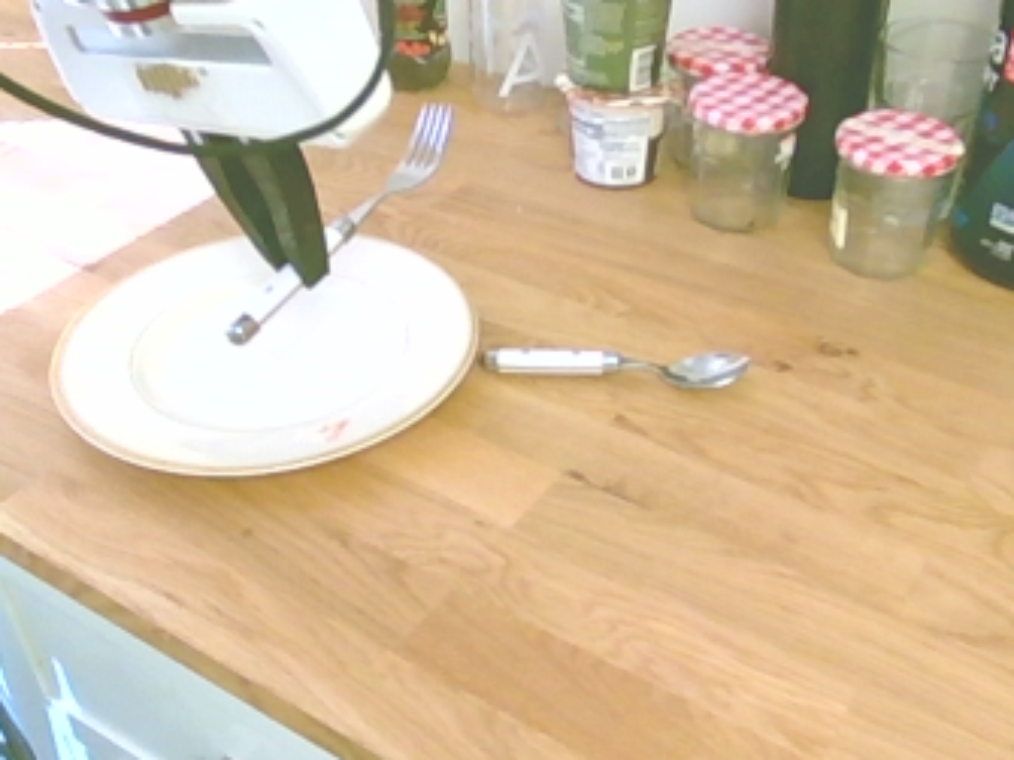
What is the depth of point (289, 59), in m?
0.49
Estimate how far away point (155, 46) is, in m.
0.55
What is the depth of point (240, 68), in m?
0.52
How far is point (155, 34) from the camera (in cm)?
54.2
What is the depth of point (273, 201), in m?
0.59
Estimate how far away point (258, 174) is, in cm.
57.9
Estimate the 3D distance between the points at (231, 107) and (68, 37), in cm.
10.6
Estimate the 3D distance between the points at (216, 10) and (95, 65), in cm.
12.8
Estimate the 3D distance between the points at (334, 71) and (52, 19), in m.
0.18
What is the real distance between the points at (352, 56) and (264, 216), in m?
0.14
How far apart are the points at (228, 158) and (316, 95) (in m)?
0.11
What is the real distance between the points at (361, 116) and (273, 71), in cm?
4.1
